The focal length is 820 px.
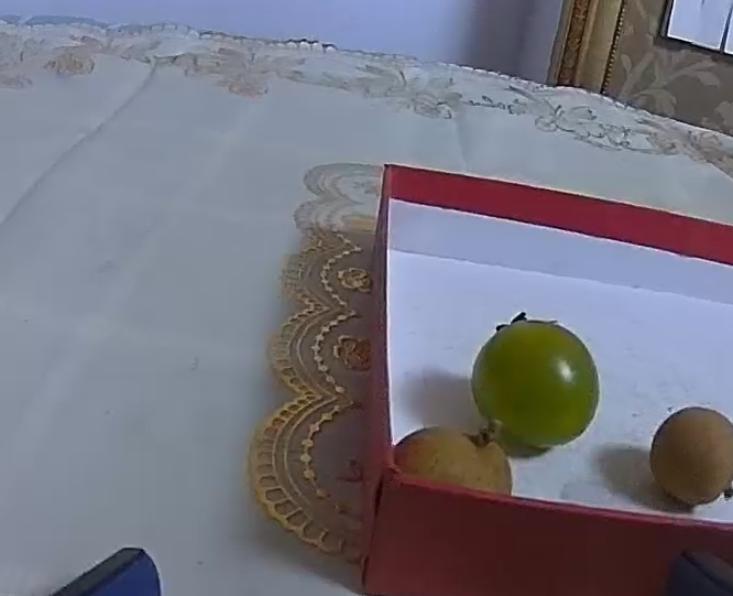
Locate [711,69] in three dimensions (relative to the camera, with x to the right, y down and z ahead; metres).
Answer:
(0.431, -0.296, 0.950)

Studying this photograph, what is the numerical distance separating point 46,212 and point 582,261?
0.219 m

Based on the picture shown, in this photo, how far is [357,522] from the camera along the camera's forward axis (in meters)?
0.188

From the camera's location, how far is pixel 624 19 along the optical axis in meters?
0.907

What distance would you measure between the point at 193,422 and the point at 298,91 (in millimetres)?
356

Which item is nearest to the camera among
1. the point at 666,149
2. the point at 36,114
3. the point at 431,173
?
the point at 431,173

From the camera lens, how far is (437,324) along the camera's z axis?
27.8 cm

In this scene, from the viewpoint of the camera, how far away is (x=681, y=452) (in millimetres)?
198

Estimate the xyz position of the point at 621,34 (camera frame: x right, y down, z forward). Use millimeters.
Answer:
(299, -318, 914)

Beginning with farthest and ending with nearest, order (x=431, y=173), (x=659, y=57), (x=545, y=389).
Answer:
(x=659, y=57) > (x=431, y=173) > (x=545, y=389)

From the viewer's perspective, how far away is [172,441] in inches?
8.05

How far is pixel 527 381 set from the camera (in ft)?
0.686

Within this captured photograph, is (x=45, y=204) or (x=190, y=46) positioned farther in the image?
(x=190, y=46)

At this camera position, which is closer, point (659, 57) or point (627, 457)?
point (627, 457)

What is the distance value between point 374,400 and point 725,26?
36.65 inches

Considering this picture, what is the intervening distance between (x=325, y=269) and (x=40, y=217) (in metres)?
0.119

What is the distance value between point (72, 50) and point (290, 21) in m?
0.421

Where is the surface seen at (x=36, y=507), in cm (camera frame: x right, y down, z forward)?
(-7.7, 4.7, 17.4)

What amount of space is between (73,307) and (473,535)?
15.9 cm

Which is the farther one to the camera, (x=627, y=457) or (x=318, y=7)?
(x=318, y=7)

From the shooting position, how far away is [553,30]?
35.95 inches

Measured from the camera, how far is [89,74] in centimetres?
51.2

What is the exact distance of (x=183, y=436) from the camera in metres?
0.207
